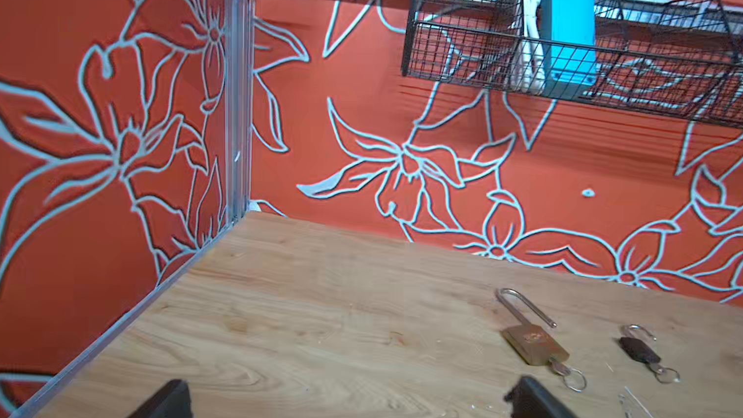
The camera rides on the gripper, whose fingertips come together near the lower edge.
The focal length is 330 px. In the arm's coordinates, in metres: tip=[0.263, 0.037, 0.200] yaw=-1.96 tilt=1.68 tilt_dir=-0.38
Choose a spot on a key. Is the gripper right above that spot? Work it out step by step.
Key: at (562, 369)
Where the gripper would land: below the picture
Offset right in the picture ≈ 0.269 m
Offset up in the picture ≈ 0.217 m
Picture right, in the arm's axes = (cos(yaw), sin(yaw)) = (cos(-1.96), sin(-1.96)) = (-0.379, -0.925)
Picture up, in the arm's axes = (-sin(yaw), cos(yaw)) = (0.925, -0.379)
Move = offset right * picture right + offset up * picture up = 0.269 * (-0.379, -0.925) + 0.217 * (0.925, -0.379) = (0.099, -0.331) m
Target = tip + move = (0.263, 0.037) + (0.099, -0.331) = (0.362, -0.294) m
Length of the move = sqrt(0.099^2 + (-0.331)^2) = 0.345 m
Lined up (within 0.02 m)? 0.345 >= 0.02, so no
